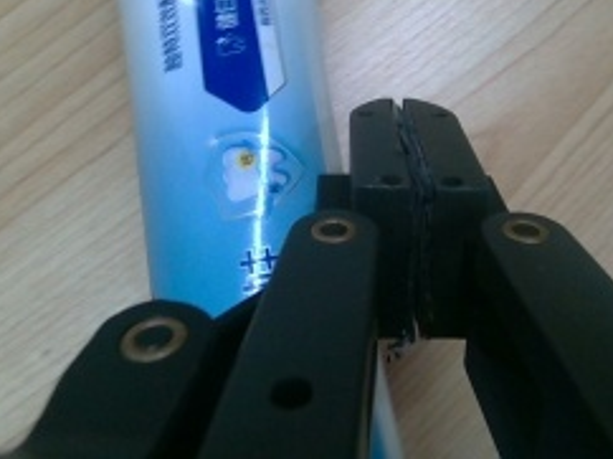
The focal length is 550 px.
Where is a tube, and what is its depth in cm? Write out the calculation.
Pixel: (206, 41)
Edges: (134, 86), (317, 63)
Span in the image = √((317 - 134)² + (86 - 63)²) = 184 px
True span ≈ 3.8 cm
Depth = focal length · true span / span in the image = 550 · 3.8 / 184 = 11.4 cm
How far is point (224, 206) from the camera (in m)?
0.106
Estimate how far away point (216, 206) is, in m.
0.106
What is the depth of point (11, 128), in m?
0.128
